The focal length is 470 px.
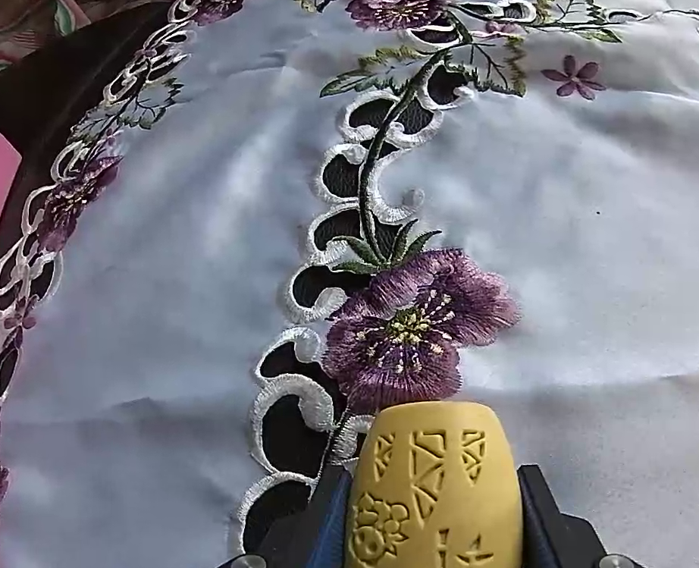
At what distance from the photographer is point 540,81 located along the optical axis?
7.41 inches

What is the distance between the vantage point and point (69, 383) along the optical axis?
0.507 feet

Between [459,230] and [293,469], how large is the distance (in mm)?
93

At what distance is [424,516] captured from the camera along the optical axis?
90 mm

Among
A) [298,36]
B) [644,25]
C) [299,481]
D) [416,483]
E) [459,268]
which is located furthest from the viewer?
[298,36]

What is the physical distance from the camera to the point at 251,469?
0.413 feet

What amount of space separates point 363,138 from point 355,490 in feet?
0.448

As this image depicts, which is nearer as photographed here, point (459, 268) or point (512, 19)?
point (459, 268)

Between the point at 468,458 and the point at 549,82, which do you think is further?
the point at 549,82

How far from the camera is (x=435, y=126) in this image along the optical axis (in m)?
0.182

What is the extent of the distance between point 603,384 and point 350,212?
10.3 centimetres

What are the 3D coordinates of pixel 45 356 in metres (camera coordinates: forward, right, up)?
(0.164, -0.129, -0.024)

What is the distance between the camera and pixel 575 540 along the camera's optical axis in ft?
0.243

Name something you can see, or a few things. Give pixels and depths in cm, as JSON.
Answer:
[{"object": "embroidered white cloth", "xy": [631, 203], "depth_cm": 14.7}, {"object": "tan carved egg", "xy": [434, 552], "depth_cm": 8.5}]

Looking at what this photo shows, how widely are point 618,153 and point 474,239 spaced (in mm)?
76

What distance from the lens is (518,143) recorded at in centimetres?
17.0

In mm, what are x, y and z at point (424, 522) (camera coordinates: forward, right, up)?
(90, 15, -51)

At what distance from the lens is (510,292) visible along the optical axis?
0.139m
